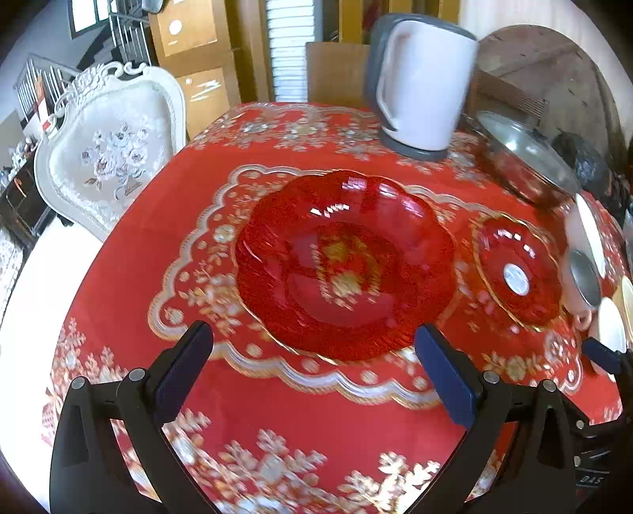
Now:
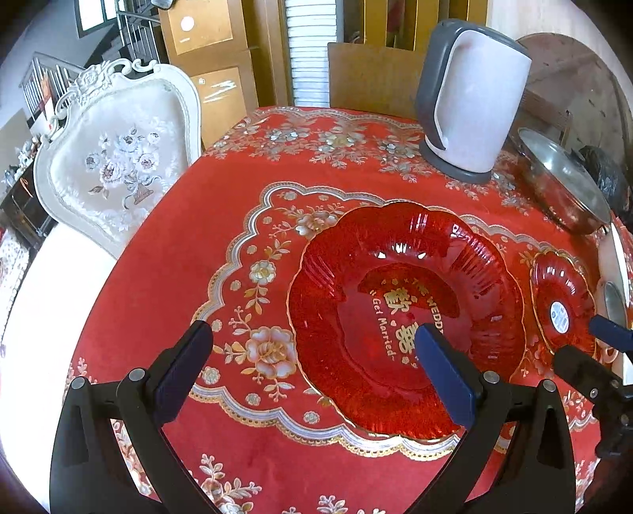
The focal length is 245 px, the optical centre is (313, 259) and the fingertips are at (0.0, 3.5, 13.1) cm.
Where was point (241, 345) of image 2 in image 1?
[201, 290]
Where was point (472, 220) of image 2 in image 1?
[419, 190]
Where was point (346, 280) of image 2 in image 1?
[290, 236]
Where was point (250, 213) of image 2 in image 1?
[219, 190]
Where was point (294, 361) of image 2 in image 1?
[241, 301]
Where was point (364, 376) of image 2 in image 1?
[299, 312]
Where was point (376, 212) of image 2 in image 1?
[317, 179]
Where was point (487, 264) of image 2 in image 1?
[419, 219]
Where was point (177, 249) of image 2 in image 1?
[156, 223]
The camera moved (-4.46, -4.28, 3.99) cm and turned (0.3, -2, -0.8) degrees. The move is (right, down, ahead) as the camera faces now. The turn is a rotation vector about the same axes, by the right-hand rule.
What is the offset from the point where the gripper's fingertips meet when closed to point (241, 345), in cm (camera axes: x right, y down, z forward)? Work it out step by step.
Same point in image 1: (201, 290)
Lens distortion: too large to triangulate
Estimated depth ~ 19.6 cm
Right of the camera ~ -6.3 cm
Down from the camera ~ 7.5 cm
From the fingertips = (right, down, depth) - fingertips = (-6.3, 7.5, 19.6) - (0.0, 3.5, 13.1) = (-6.3, 4.0, 6.5) cm
Between the fingers? no
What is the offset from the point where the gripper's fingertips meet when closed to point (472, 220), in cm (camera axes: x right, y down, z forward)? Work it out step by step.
Same point in image 1: (419, 190)
Lens distortion: too large to triangulate
Estimated depth ~ 26.7 cm
Right of the camera ~ 20.7 cm
Down from the camera ~ -5.0 cm
From the fingertips = (right, down, depth) - fingertips = (20.7, -5.0, 26.7) - (0.0, 3.5, 13.1) = (20.7, -8.5, 13.6) cm
Between the fingers? no
